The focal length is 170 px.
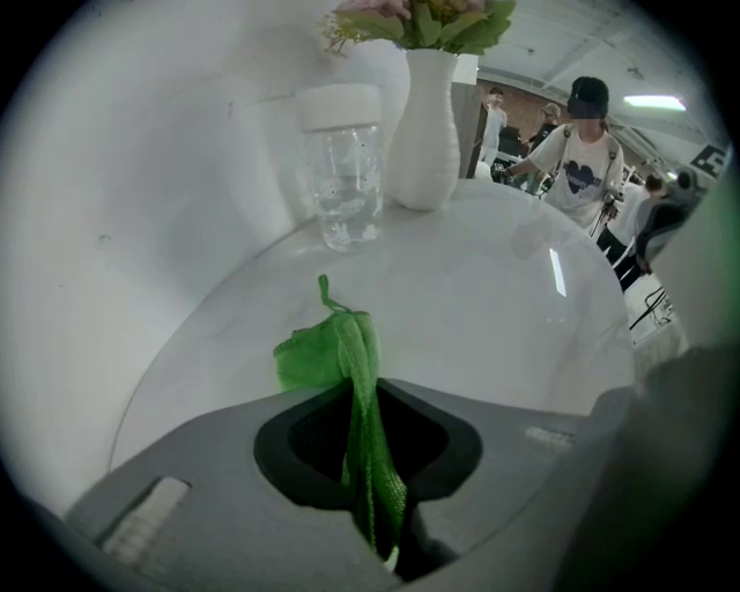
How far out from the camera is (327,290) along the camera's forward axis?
159 mm

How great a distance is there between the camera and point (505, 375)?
107 millimetres

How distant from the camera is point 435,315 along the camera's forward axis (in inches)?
5.53

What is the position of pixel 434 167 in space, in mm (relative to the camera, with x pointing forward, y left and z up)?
(180, -85, 157)

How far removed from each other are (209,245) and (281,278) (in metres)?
0.09

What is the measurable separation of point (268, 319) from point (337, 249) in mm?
100

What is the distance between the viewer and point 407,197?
21.8 centimetres

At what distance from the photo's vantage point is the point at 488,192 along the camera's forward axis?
284mm

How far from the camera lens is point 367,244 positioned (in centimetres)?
18.8

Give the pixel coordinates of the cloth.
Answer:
(346, 359)

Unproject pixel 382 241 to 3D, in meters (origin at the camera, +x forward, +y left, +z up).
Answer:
(0.196, -0.019, 0.061)

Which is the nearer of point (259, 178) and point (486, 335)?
point (486, 335)

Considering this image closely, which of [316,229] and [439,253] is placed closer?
[439,253]

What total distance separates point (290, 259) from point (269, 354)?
106mm

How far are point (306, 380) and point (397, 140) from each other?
0.27 metres

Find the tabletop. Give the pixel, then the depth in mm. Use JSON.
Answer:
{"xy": [509, 311], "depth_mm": 137}

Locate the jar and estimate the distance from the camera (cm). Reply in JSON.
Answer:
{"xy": [343, 174], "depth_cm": 12.0}

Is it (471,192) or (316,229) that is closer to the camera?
(316,229)

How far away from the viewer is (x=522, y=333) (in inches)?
4.86

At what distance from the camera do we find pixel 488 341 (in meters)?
0.12
